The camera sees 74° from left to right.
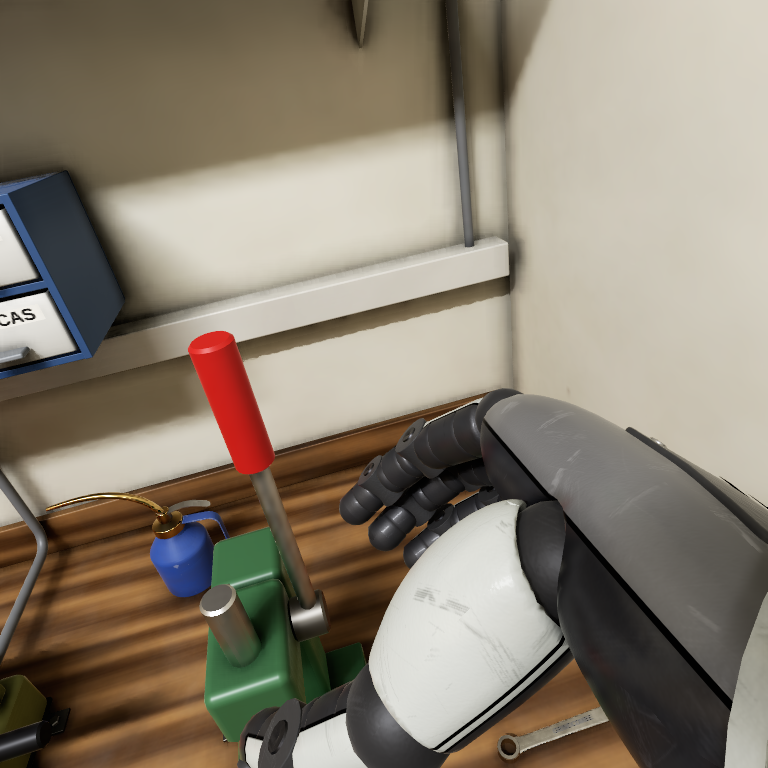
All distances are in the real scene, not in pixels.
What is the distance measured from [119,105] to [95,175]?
85 mm

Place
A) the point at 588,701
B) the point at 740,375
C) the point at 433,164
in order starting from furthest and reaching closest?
1. the point at 433,164
2. the point at 588,701
3. the point at 740,375

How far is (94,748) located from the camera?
555 mm

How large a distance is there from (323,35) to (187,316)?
1.238ft

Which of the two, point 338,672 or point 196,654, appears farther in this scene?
point 196,654

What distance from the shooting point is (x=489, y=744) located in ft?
1.64

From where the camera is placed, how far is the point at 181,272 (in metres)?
0.68

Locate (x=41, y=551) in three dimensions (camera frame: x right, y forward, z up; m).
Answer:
(-0.518, 0.772, -0.254)

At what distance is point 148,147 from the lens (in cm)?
60.4

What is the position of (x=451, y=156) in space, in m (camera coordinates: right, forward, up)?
(0.092, 0.691, 0.309)

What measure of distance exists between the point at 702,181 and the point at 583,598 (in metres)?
0.45

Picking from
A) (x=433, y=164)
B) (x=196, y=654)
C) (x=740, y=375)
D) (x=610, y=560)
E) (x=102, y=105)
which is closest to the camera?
(x=610, y=560)

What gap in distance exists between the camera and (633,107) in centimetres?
45.2

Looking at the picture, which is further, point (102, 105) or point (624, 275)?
point (102, 105)

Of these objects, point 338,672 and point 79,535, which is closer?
point 338,672

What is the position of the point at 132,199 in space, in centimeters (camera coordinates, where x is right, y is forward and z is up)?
(-30.9, 62.5, 22.6)

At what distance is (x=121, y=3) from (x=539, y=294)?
59.5 centimetres

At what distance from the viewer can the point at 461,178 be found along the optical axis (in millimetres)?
685

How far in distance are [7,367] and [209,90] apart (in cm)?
37.8

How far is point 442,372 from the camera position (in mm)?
854

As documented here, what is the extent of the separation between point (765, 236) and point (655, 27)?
19.3 cm

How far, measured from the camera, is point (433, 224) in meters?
0.73

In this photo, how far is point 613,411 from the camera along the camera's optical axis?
2.006 feet
